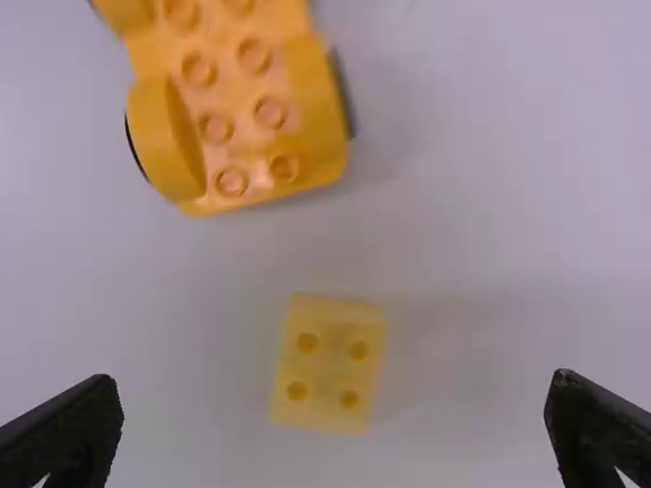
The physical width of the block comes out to 3.3 centimetres.
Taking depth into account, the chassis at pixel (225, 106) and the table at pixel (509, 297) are 11.7 centimetres apart.
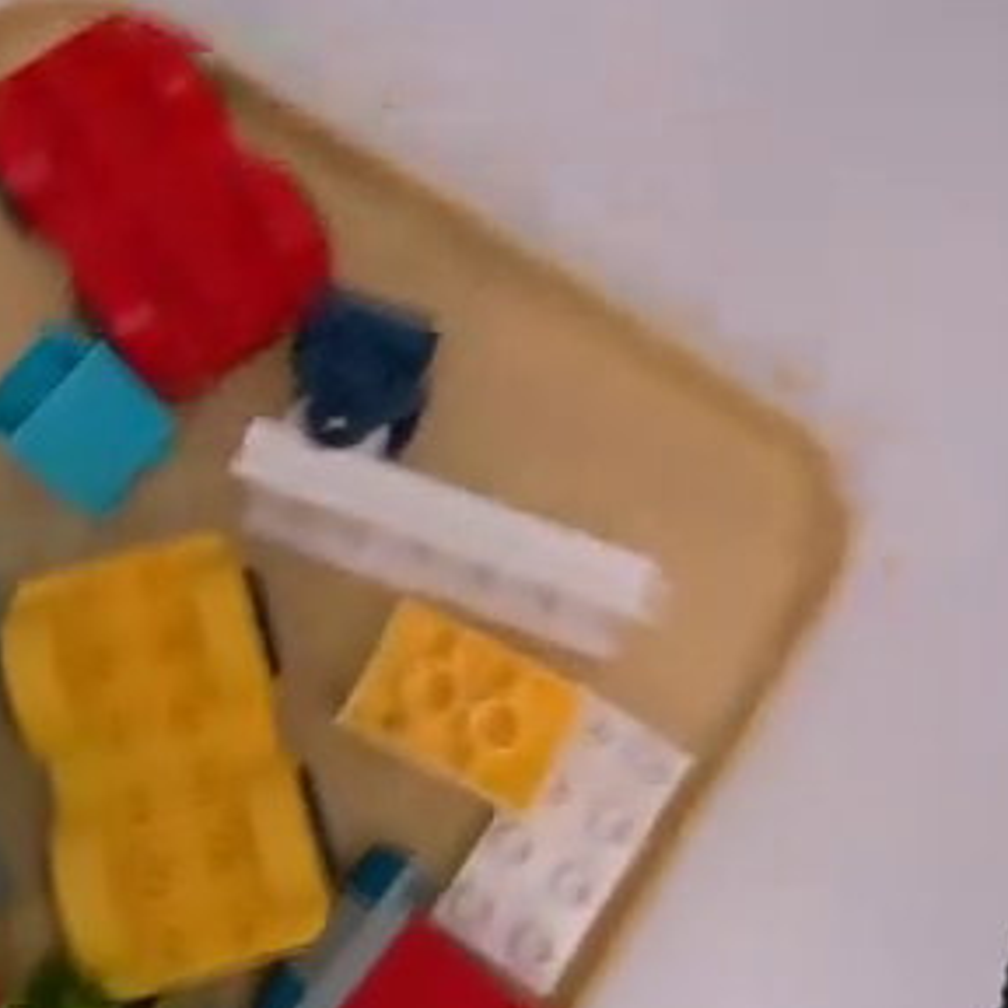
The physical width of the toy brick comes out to 5.3 centimetres.
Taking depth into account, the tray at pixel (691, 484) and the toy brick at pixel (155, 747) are 14.8 centimetres apart.
